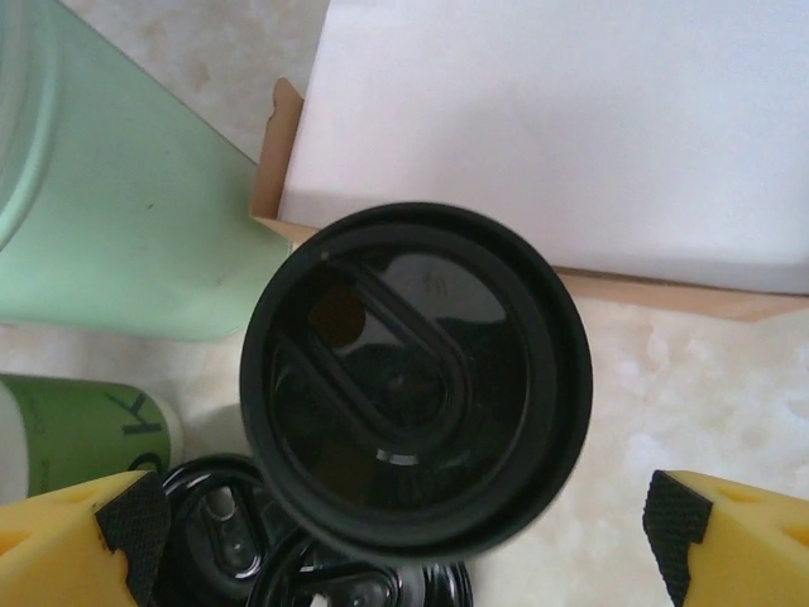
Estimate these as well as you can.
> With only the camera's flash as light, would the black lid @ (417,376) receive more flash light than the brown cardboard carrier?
yes
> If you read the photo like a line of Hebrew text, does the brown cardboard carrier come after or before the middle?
before
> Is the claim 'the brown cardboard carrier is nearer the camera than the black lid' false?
yes
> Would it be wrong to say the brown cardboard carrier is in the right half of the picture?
no
